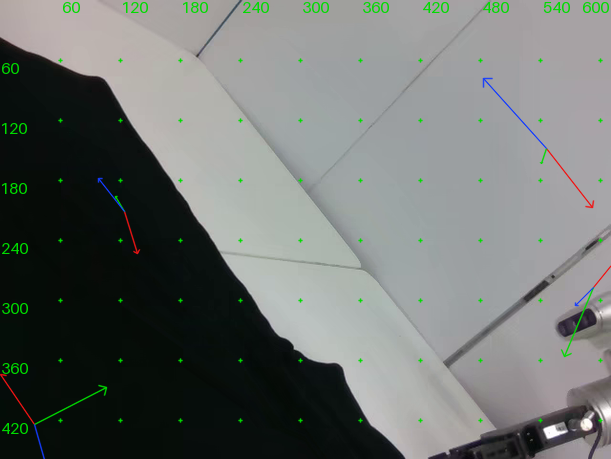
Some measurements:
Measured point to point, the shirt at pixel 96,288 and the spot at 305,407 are 21 centimetres apart.
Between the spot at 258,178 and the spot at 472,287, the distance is 37 centimetres.
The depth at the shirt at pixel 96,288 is 43 centimetres.
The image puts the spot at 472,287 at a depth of 90 centimetres.
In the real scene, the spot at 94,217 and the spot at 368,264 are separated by 57 centimetres, point to point.
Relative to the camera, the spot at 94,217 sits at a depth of 50 centimetres.
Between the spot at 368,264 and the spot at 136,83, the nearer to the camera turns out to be the spot at 136,83.
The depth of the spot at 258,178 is 90 centimetres.
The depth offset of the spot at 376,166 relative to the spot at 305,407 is 47 centimetres.
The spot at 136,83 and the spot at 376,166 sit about 41 centimetres from each other.
